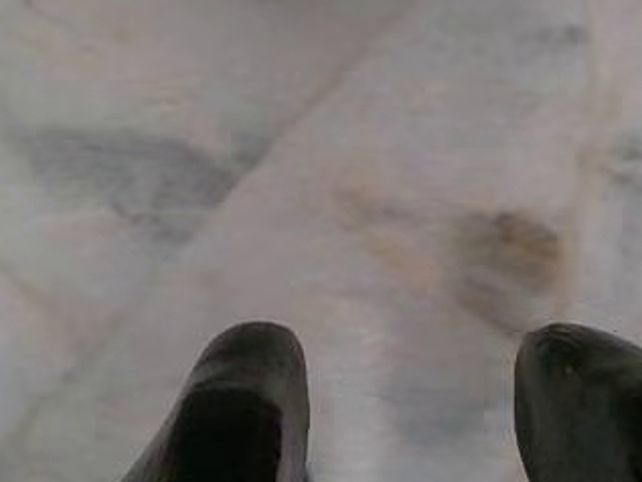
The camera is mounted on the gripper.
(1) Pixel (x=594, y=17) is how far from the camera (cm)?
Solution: roughly 72.1 cm
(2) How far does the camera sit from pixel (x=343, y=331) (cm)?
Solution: roughly 66.1 cm
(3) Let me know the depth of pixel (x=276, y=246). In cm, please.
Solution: roughly 67.3 cm
